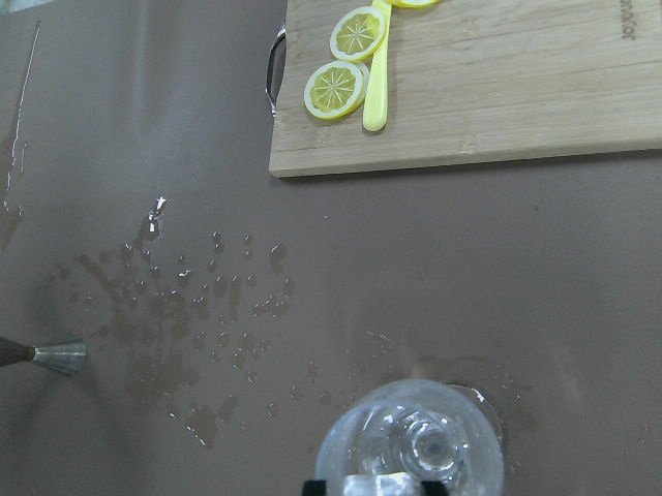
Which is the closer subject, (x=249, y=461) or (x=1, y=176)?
(x=249, y=461)

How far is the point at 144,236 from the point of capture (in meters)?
0.517

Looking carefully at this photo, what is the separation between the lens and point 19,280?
572 mm

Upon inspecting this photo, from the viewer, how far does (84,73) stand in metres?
0.623

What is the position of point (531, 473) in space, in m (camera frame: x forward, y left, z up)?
(0.333, -0.139, -0.159)

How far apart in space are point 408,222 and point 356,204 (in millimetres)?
52

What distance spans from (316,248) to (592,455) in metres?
0.263

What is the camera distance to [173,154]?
20.89 inches

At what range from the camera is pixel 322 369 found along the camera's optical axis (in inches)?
16.03

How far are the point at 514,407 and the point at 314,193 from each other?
0.247m

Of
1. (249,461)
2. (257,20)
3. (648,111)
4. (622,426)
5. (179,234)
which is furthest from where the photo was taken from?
(257,20)

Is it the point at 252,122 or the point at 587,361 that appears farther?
the point at 252,122

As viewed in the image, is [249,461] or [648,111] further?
[249,461]

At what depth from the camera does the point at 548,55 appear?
1.263 ft

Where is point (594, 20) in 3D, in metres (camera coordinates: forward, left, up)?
(0.378, -0.208, 0.180)

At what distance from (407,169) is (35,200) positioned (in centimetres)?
47.0

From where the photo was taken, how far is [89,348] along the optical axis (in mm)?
506

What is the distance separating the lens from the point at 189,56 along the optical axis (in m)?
0.559

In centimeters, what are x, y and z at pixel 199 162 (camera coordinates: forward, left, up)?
(51.4, 14.3, 9.0)

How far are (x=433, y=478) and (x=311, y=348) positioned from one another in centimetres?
22.6

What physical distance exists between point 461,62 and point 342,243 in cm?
18.7

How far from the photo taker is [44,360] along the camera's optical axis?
20.59 inches

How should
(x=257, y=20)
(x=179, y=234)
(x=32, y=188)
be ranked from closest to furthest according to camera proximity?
(x=179, y=234) < (x=257, y=20) < (x=32, y=188)
